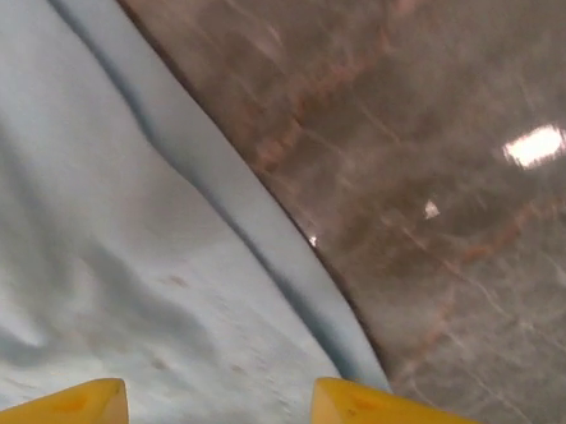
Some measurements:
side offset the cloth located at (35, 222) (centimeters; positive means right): -4.4
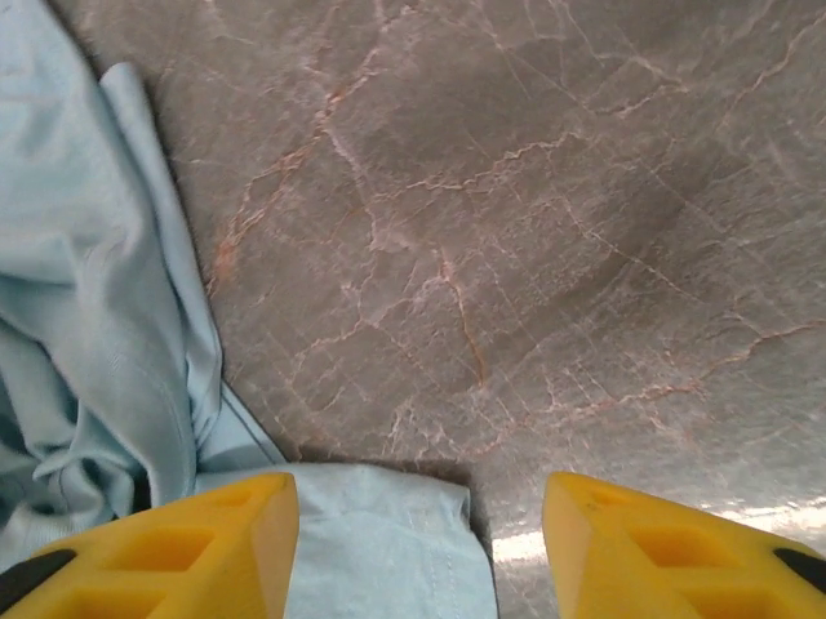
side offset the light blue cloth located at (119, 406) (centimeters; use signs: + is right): -9.7
